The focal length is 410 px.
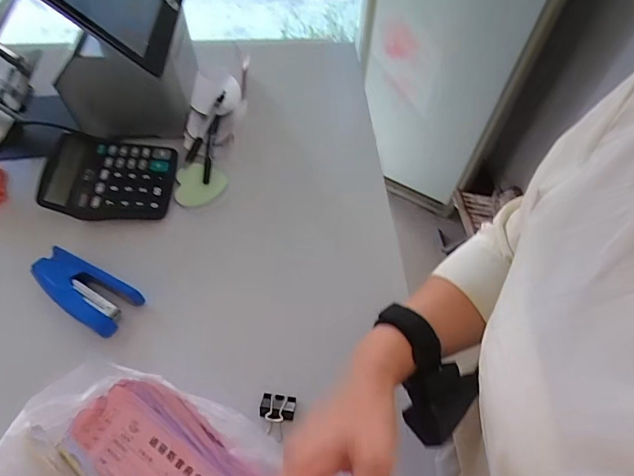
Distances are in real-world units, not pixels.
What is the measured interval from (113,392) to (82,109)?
36.8cm

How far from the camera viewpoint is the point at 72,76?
0.487 metres

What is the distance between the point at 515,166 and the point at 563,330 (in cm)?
136.9

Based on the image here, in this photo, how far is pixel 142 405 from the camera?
365mm

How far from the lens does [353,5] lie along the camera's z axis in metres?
2.051

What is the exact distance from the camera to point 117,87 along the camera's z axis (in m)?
0.502

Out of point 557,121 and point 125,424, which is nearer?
point 125,424

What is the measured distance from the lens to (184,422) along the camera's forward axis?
36.4 cm

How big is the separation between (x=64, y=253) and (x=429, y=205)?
1.358m

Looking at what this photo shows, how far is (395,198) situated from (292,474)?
139.7 centimetres

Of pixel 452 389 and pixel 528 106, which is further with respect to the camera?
pixel 528 106

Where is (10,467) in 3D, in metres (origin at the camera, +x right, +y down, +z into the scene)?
(-0.185, 0.138, 0.249)

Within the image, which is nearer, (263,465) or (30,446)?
(30,446)

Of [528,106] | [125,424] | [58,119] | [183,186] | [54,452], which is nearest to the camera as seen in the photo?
[54,452]

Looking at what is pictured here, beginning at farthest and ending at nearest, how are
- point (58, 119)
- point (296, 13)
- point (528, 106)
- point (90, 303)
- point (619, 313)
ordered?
point (296, 13), point (528, 106), point (58, 119), point (90, 303), point (619, 313)

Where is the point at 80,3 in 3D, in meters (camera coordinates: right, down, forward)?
(-0.646, -0.643, 1.108)

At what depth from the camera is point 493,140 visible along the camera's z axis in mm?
1418

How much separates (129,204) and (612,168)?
470 mm

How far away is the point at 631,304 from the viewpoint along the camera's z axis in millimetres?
187

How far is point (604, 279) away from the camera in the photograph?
199 millimetres

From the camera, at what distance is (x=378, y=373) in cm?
30.2

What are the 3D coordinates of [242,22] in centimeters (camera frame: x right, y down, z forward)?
(-39.0, -113.1, 213.2)

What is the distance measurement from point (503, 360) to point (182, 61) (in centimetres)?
57.3
